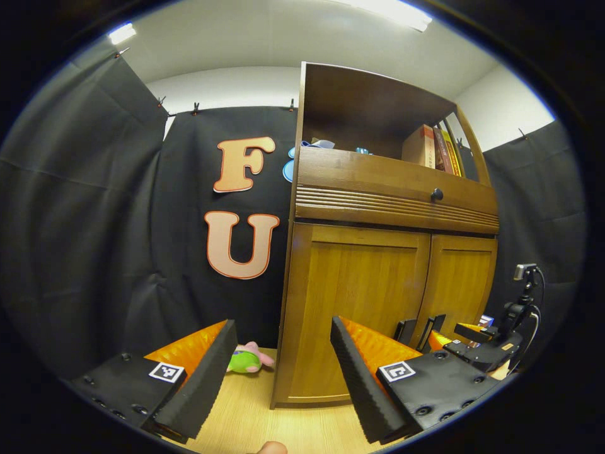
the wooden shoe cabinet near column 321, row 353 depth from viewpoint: 32.2 cm
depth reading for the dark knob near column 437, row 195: 33.9 cm
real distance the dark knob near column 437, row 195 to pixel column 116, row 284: 101.6 cm
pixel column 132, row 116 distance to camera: 50.8 cm
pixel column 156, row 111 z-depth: 67.2 cm
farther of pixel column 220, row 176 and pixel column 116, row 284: pixel column 220, row 176
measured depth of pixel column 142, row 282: 59.8 cm
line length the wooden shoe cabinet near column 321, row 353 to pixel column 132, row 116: 115.1 cm
